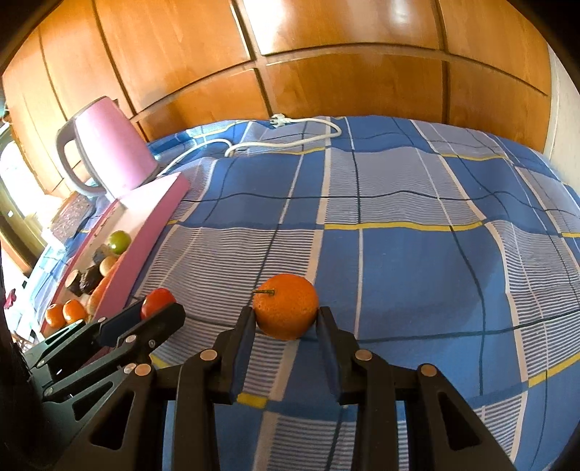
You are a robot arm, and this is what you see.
- shallower of the point at (295, 333) and the point at (247, 103): point at (295, 333)
- larger camera distance the orange mandarin at (286, 308) or the point at (382, 261): point at (382, 261)
- the point at (300, 444)-the point at (425, 107) closer to camera: point at (300, 444)
